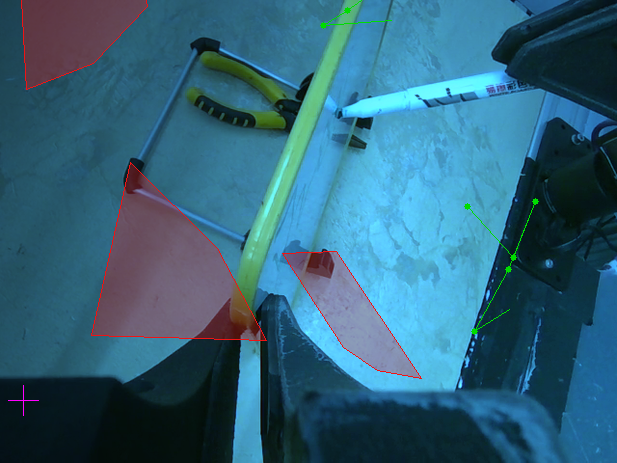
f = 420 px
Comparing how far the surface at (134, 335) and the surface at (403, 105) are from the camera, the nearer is the surface at (403, 105).
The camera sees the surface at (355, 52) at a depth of 15.2 centimetres.
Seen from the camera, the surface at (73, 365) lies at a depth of 25.7 centimetres.
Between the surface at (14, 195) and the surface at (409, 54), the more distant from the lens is the surface at (409, 54).
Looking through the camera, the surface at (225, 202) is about 32.5 centimetres away.
